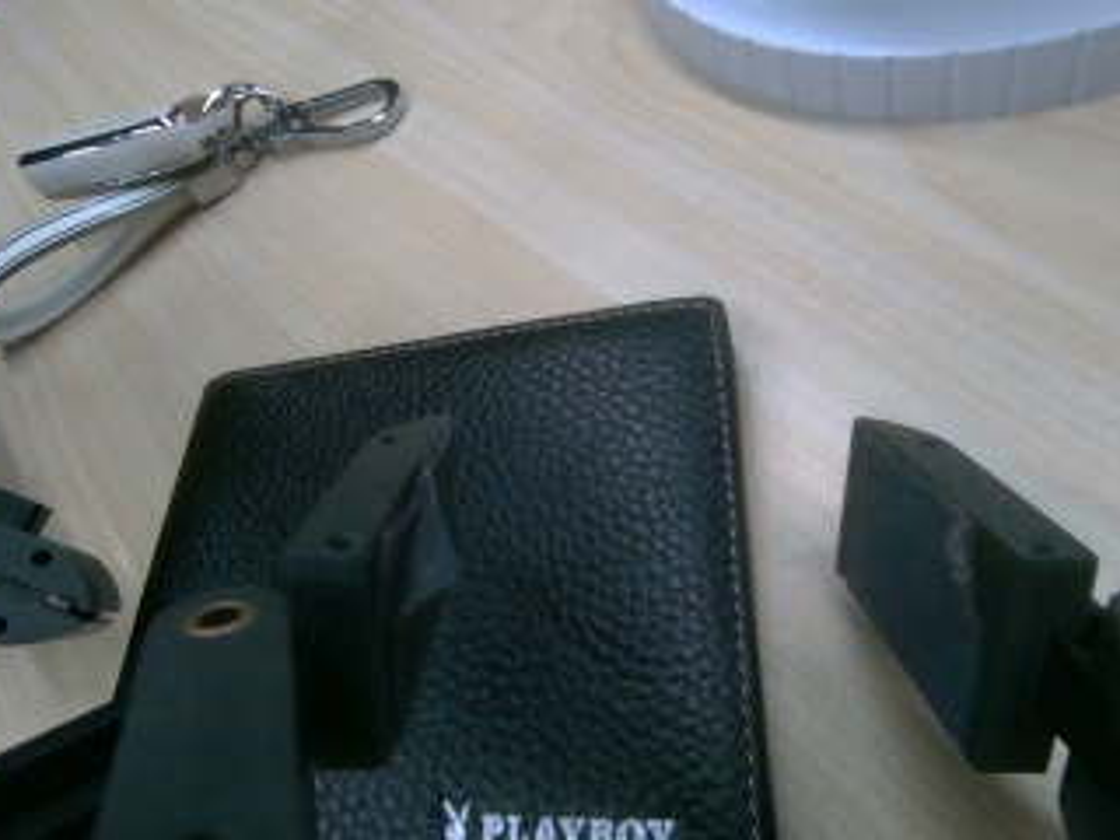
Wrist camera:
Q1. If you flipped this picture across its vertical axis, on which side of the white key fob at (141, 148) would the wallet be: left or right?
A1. left

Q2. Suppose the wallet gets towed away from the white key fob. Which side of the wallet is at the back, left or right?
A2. left

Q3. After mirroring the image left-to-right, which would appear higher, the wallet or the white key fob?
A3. the white key fob

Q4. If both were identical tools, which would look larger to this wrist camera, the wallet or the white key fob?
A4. the wallet

